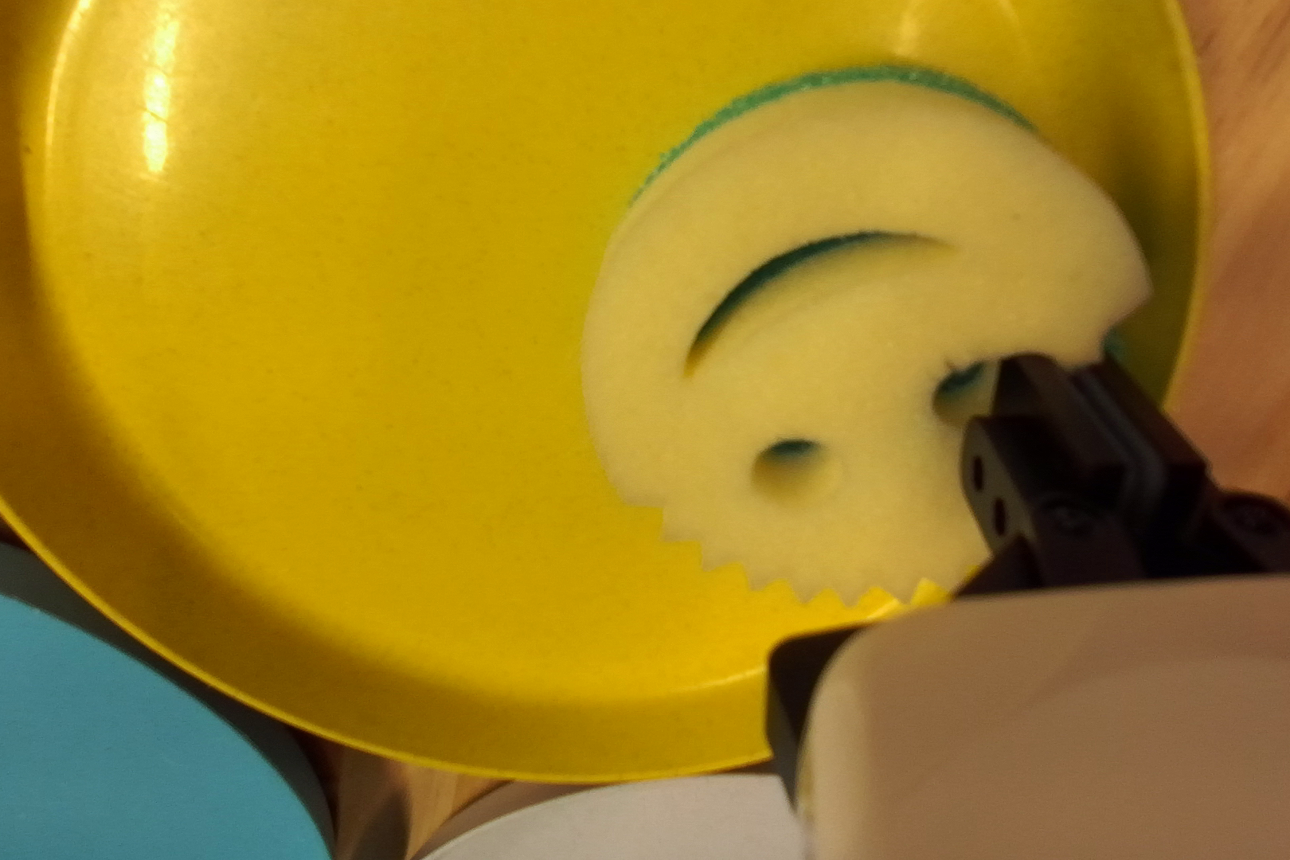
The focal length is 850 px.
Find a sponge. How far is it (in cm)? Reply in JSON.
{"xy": [865, 243], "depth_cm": 14.5}
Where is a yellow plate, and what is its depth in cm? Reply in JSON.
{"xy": [291, 189], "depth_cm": 16.8}
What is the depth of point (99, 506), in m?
0.193
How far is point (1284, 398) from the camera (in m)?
0.208
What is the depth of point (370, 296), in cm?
18.0
